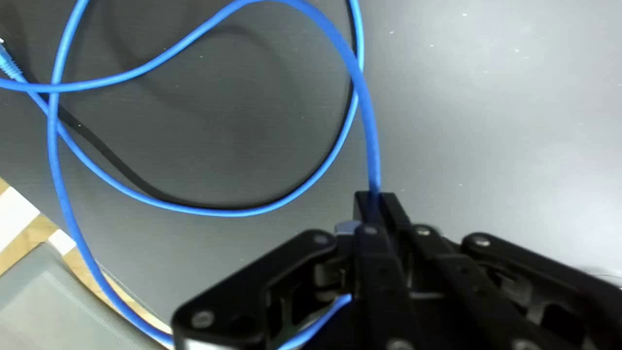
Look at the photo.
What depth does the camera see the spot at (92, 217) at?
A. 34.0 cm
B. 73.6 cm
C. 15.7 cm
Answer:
A
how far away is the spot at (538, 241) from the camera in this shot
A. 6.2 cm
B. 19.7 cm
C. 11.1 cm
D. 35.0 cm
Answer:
D
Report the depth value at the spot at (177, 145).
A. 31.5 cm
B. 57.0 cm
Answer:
A
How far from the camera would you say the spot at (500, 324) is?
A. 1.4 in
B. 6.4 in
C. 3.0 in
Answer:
C
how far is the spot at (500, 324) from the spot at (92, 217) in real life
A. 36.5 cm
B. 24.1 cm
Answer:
A
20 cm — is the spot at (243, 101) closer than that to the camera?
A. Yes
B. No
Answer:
B
